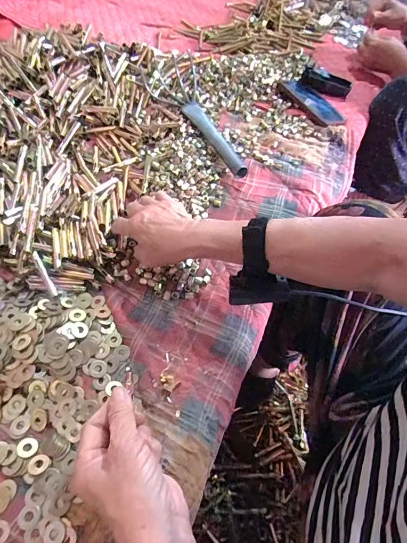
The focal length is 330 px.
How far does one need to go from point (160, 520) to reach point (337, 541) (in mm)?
181

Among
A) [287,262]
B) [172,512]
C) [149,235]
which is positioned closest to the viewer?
[172,512]

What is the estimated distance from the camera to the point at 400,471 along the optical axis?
0.27m

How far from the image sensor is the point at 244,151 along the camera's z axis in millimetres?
607

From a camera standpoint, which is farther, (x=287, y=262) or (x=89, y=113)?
(x=89, y=113)

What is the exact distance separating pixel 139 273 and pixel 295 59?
2.247ft

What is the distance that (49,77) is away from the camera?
2.032 ft

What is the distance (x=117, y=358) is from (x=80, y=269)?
134 mm

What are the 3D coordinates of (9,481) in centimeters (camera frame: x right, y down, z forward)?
(-19.1, 20.7, 32.7)

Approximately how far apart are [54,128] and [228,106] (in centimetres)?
34.1

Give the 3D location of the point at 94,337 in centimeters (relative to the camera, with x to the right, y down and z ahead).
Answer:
(-13.2, 8.0, 40.0)

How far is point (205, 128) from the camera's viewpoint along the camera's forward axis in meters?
0.60

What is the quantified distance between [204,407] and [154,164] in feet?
1.34

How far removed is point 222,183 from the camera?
56.8 centimetres

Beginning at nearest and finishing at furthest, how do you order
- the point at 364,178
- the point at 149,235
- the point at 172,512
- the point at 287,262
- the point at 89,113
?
the point at 172,512 → the point at 287,262 → the point at 149,235 → the point at 89,113 → the point at 364,178

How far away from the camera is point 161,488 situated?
24.4 cm

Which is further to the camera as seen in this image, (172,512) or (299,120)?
(299,120)

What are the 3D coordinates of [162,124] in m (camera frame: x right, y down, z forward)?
(-0.077, -0.278, 0.626)

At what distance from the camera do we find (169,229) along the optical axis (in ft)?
1.29

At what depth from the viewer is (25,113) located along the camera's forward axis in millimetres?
571

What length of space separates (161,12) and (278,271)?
98.2 cm

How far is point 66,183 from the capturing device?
526 millimetres
